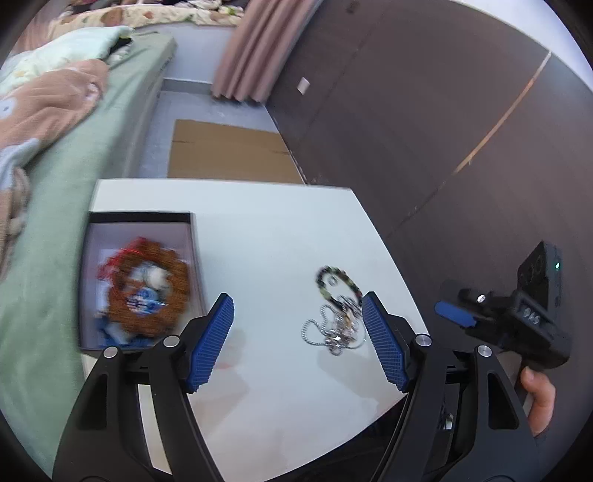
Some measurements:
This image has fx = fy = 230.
The surface at (x=122, y=133) appears at a camera distance of 13.1 inches.
For the surface at (x=251, y=74) versus the surface at (x=230, y=159), closer to the camera is the surface at (x=230, y=159).
The surface at (x=254, y=171) appears at a camera distance of 42.6 inches.
The range from the camera to the surface at (x=228, y=57) is 42.5 inches.
